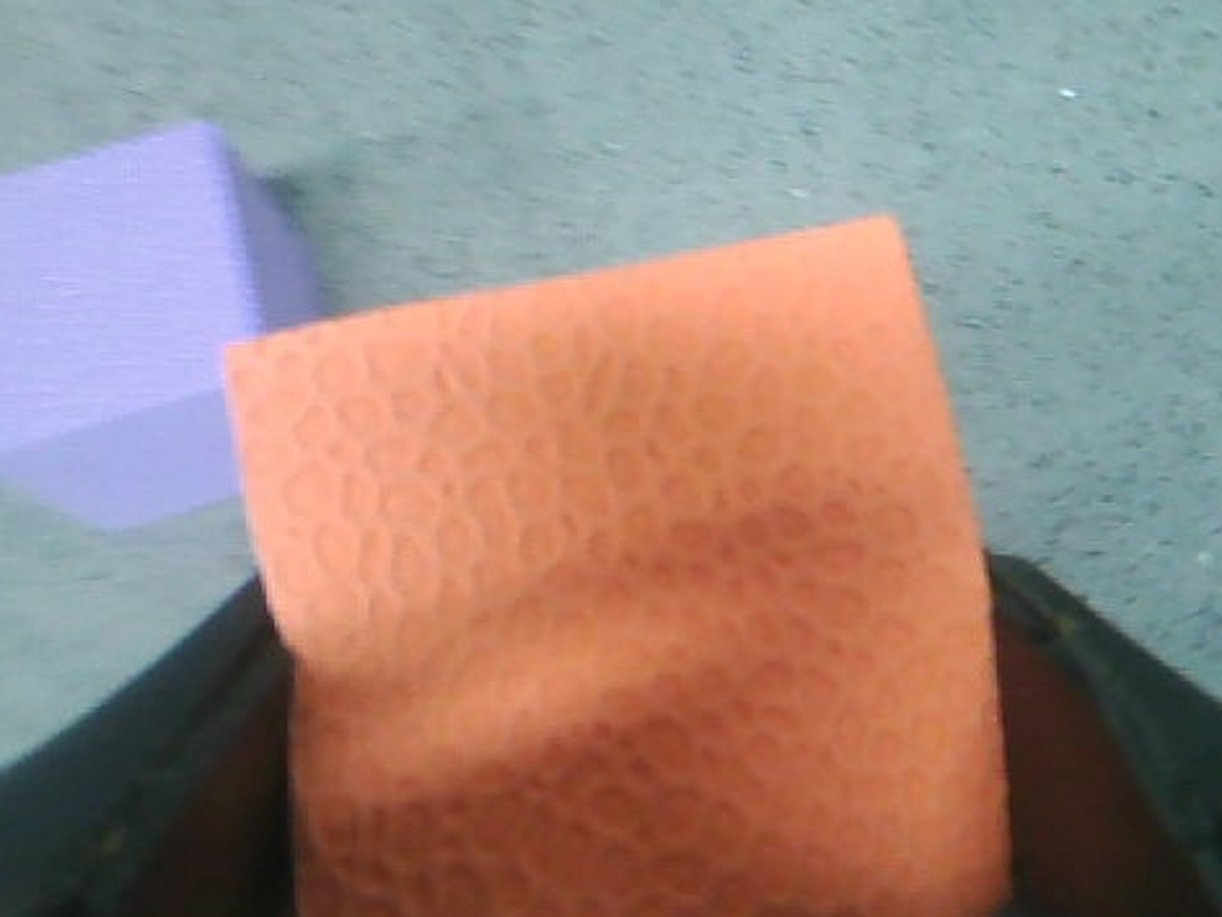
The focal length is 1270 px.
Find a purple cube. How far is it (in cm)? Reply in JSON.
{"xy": [107, 268], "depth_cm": 25.4}
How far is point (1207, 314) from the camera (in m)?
0.294
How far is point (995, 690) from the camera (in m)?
0.101
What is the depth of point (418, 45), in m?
0.338
